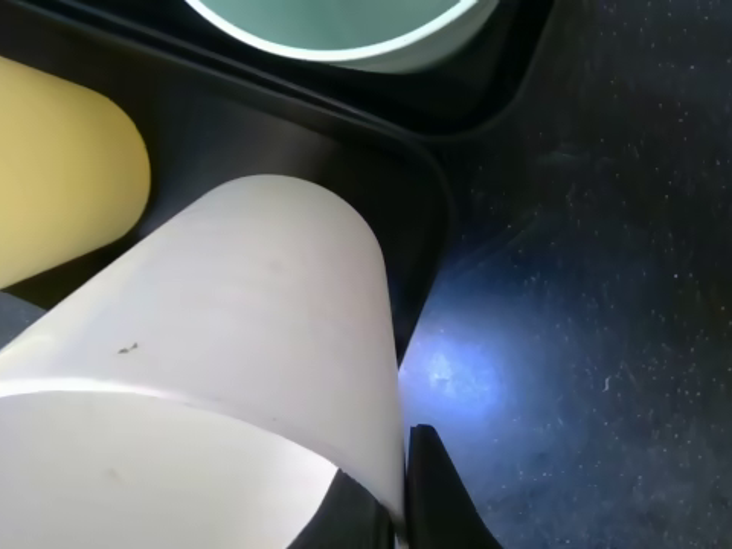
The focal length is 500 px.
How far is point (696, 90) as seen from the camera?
147 mm

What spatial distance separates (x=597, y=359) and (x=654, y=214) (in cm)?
5.3

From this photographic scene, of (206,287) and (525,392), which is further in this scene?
(525,392)

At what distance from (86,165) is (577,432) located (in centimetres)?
18.5

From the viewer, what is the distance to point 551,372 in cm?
17.5

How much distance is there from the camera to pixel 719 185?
151 mm

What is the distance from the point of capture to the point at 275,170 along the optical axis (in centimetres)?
18.0

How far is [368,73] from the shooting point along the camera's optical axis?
16.6cm

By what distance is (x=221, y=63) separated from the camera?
175 mm

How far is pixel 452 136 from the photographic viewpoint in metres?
0.16

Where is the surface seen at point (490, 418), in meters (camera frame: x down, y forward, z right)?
(0.054, 0.184, 0.047)

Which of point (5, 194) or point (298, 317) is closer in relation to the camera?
point (298, 317)

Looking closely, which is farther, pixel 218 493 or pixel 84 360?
pixel 218 493

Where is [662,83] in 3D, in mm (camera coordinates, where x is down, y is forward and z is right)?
(-59, 148, 92)

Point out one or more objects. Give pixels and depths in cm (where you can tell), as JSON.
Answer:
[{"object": "white cup", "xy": [199, 404]}, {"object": "yellow cup", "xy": [29, 182], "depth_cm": 13.1}]

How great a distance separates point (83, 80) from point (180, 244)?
0.413ft

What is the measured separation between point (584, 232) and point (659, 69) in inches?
2.14

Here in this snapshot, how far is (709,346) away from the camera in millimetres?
161
